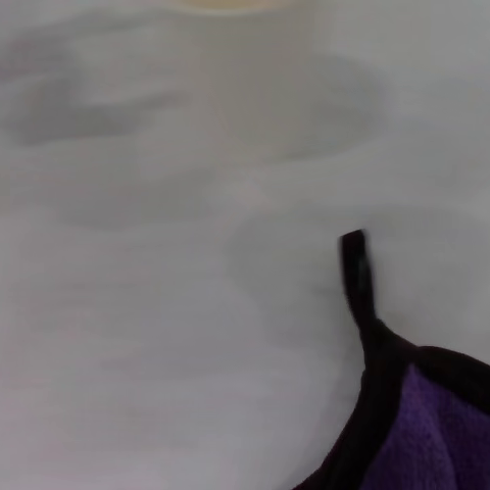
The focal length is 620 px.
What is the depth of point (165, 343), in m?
0.224
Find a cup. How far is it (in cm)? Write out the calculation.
Pixel: (245, 53)
Edges: (185, 81), (313, 81)
Size in the image = 313 − 185 = 128 px
True size ≈ 6.4 cm
Distance from the camera = focal length × true size ÷ size in the image = 620 × 6.4 ÷ 128 = 31.0 cm
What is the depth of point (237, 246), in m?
0.248
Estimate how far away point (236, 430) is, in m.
0.205
